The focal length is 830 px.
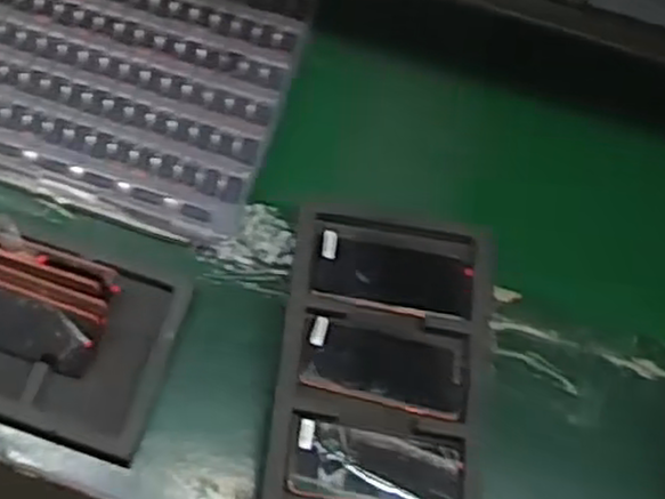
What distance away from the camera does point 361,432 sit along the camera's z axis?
888 mm

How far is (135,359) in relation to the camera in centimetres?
92.4

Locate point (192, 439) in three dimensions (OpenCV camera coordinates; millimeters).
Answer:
(-161, 217, 931)

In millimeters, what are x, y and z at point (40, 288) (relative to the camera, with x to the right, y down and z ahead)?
(-320, 42, 873)

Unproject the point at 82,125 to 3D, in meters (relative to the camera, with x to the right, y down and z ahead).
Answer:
(-0.305, -0.152, 0.989)

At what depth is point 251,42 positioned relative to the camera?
3.586ft

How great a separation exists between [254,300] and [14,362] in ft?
0.96

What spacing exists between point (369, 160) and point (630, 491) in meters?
0.56

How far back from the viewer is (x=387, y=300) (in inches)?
37.56

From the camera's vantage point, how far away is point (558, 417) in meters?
1.03

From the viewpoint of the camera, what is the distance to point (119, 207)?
96.4 cm

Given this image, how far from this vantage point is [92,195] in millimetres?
959

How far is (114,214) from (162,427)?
0.26 meters

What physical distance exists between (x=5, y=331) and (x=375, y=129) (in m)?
0.64

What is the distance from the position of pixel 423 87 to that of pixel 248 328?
20.52 inches

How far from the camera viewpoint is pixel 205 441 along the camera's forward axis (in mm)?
936

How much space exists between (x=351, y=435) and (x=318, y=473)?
0.05 metres

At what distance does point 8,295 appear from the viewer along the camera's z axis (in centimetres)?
86.9
